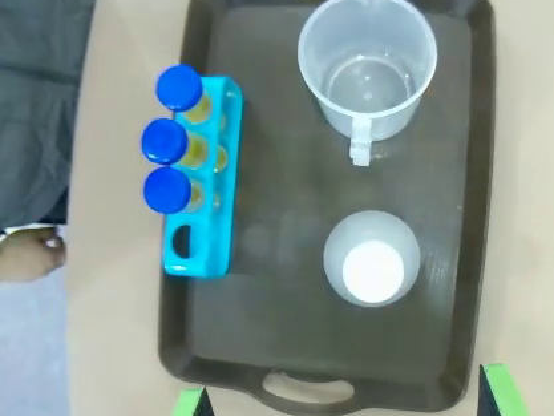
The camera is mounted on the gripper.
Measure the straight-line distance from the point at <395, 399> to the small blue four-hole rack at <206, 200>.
Approx. 24.2 cm
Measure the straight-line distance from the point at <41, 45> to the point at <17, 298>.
Approx. 137.3 cm
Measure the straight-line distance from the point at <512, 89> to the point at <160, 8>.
Approx. 36.6 cm
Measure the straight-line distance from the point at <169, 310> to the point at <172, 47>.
Approx. 26.5 cm
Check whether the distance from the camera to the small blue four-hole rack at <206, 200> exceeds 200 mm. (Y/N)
Y
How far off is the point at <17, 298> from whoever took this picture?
Approx. 155.7 cm
